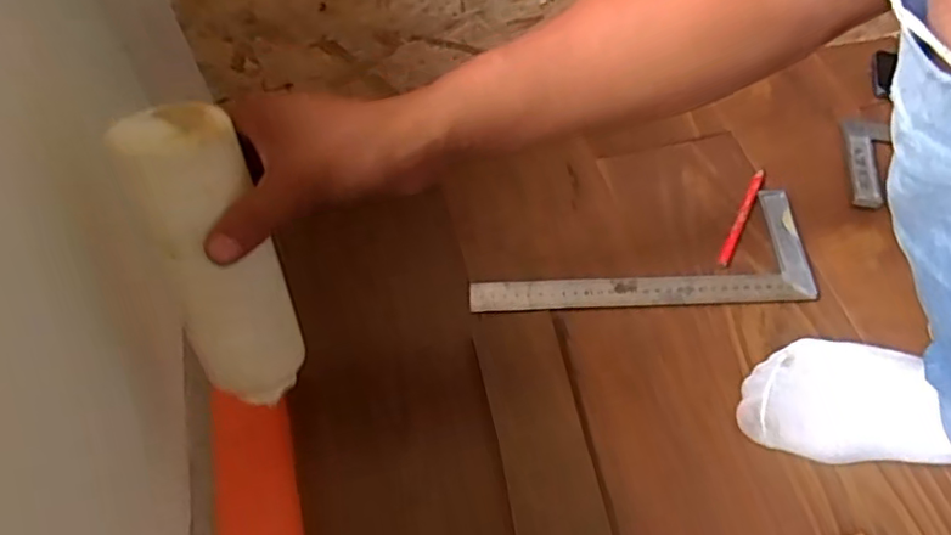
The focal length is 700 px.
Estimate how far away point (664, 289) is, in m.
0.621
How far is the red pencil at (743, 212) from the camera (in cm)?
65.2
